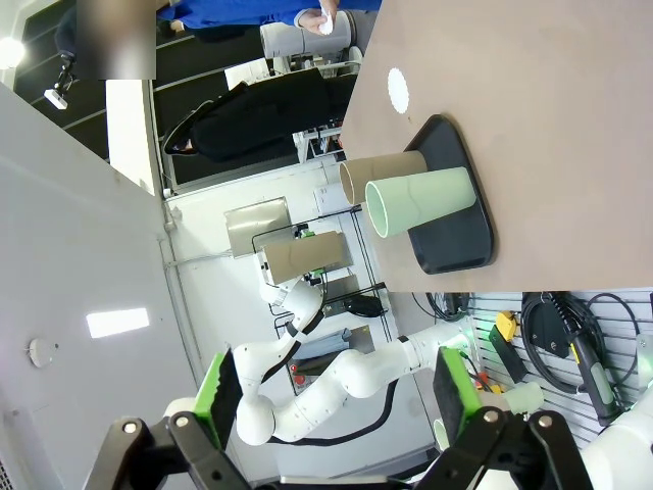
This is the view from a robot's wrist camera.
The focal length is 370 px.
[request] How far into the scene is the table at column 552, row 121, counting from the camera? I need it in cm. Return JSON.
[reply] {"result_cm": 33.9}
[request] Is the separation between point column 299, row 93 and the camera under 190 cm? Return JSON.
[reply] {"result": false}
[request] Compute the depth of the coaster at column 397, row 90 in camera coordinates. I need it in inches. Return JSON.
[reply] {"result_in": 27.8}
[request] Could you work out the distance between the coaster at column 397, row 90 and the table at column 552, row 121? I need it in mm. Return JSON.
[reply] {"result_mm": 427}
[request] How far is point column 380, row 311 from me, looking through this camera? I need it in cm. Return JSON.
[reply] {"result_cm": 398.2}
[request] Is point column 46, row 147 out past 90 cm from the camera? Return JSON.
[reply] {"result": true}
